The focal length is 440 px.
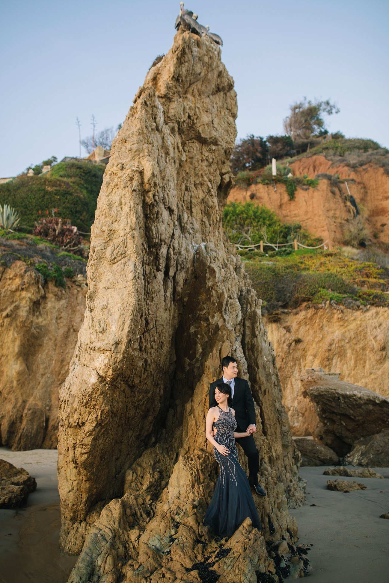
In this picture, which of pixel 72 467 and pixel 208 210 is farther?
pixel 208 210

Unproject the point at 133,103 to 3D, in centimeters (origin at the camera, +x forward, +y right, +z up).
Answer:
(641, -89, 275)

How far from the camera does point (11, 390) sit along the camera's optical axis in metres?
11.2

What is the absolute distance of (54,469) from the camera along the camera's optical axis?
8836mm

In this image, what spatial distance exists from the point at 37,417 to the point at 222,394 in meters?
8.15

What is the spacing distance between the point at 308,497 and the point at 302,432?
30.9 feet

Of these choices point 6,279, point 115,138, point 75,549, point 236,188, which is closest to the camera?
point 75,549

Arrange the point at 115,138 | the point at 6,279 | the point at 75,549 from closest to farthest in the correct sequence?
the point at 75,549
the point at 115,138
the point at 6,279

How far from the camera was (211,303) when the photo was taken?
19.2 feet

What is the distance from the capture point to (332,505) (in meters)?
6.19

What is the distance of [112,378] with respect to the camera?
4.59 m

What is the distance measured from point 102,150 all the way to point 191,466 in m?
37.6

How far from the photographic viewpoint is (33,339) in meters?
11.9

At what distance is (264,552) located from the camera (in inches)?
153

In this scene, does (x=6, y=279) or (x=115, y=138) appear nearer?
(x=115, y=138)

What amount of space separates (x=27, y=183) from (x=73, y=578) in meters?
24.6

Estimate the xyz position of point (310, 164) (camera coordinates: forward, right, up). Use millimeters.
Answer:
(35327, 9369, 10302)

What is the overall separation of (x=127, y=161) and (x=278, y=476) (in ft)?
15.2

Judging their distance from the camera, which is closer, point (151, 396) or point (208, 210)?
point (151, 396)

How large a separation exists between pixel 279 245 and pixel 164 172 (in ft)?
72.7

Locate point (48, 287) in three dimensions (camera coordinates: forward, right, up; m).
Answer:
(12.68, -4.24, 0.10)

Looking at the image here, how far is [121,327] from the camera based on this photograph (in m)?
4.56

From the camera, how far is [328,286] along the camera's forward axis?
18.9 m
